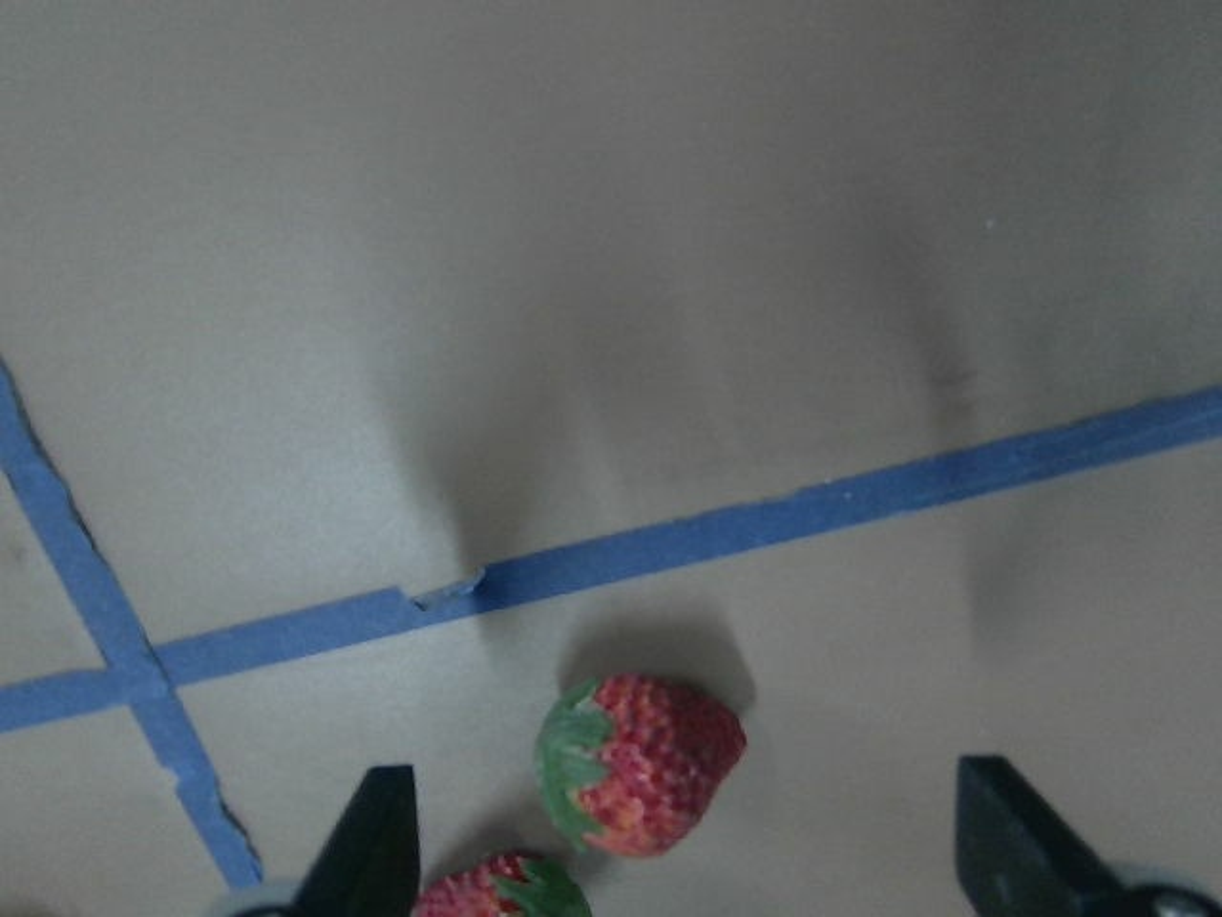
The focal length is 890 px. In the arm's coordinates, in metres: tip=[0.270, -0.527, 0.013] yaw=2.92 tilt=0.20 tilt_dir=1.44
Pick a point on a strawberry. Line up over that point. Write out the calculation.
Strawberry: at (634, 749)
Going straight down, the gripper lands at: (681, 781)
Error right in the picture ≈ -0.008 m
Error up in the picture ≈ 0.013 m
Picture right, in the arm's axes = (cos(yaw), sin(yaw)) = (cos(2.92), sin(2.92)) = (-0.976, 0.220)
Picture up, in the arm's axes = (-sin(yaw), cos(yaw)) = (-0.220, -0.976)
Move = error right × picture right + error up × picture up = -0.008 × (-0.976, 0.220) + 0.013 × (-0.220, -0.976) = (0.005, -0.014) m
New position = tip + move = (0.270, -0.527) + (0.005, -0.014) = (0.275, -0.541) m
Distance to move = √(0.005² + (-0.014)²) = 0.015 m
Lined up before moving (within 0.02 m)? 0.015 < 0.02, so yes
